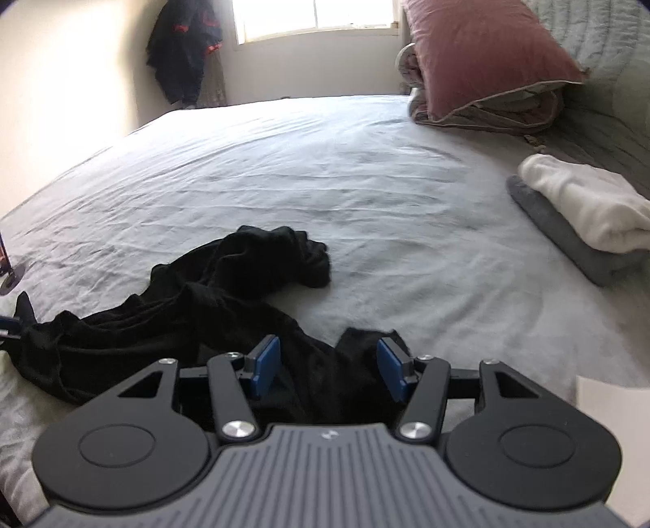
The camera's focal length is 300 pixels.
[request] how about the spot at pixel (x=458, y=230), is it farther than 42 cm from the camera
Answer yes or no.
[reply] no
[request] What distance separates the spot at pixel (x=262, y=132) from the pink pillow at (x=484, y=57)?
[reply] about 62.3 cm
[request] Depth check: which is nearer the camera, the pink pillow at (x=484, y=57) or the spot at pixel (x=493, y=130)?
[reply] the pink pillow at (x=484, y=57)
